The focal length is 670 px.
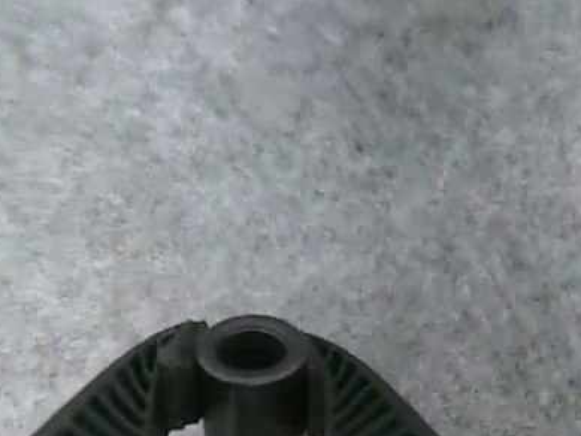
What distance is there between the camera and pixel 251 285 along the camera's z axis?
0.231m

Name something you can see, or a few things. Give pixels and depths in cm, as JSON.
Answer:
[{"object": "sleeve", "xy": [251, 415], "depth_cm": 11.7}]

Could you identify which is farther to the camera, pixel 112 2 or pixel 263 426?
pixel 112 2

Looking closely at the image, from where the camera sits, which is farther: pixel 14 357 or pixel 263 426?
pixel 14 357

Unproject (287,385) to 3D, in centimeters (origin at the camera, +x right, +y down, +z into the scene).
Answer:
(-0.1, 2.9, 11.6)

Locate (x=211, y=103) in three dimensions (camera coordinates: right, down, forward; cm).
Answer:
(-2.7, -3.9, 23.1)

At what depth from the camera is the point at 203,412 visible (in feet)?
0.398

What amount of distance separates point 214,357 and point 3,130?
6.20 inches

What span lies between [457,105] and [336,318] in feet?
0.268

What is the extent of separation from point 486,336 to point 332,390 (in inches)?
4.97

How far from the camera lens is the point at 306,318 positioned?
22.9 centimetres

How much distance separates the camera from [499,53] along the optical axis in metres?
0.222

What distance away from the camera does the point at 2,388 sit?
0.240 m

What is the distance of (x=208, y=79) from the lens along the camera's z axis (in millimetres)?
231

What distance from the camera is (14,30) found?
23.7 cm

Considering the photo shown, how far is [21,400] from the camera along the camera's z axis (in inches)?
9.41

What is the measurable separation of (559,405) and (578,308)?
0.108 ft

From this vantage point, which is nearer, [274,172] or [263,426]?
[263,426]
